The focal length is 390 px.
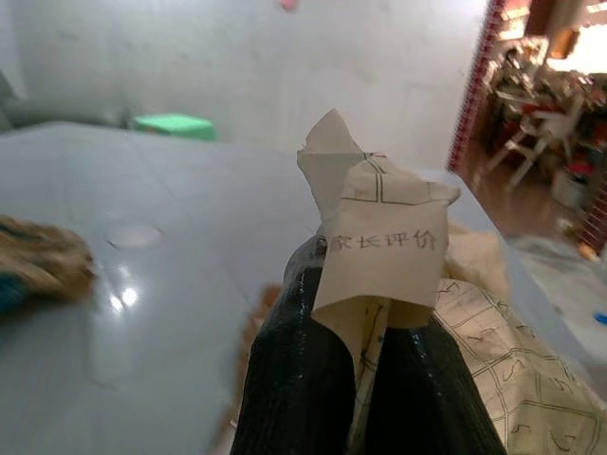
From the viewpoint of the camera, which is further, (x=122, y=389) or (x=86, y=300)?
(x=86, y=300)

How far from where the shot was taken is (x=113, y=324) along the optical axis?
0.244m

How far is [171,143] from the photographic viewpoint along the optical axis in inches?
33.13

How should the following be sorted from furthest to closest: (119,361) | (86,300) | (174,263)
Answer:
(174,263) > (86,300) > (119,361)

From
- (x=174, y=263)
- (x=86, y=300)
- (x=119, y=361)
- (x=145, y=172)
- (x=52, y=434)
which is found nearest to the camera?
(x=52, y=434)

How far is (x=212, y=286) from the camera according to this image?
0.974 feet

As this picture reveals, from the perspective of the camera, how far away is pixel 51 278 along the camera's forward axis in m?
0.227

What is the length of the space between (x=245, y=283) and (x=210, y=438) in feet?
0.458

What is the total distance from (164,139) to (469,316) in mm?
861

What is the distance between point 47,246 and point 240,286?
0.437 ft

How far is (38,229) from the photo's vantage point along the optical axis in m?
0.280

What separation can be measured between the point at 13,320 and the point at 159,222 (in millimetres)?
173

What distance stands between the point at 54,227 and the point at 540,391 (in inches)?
12.24

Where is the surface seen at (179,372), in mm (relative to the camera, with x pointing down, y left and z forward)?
(82, 69, 214)

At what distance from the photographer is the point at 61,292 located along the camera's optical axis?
252 mm

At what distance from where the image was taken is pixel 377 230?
0.212ft

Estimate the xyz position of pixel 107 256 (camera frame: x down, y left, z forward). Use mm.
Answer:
(27, 165, 322)

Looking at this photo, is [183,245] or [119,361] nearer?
[119,361]

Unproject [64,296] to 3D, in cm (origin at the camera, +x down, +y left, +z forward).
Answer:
(4.8, 15.9, 25.5)

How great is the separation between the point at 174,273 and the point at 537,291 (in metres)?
0.311

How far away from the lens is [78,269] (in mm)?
243

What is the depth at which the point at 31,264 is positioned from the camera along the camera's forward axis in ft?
0.744
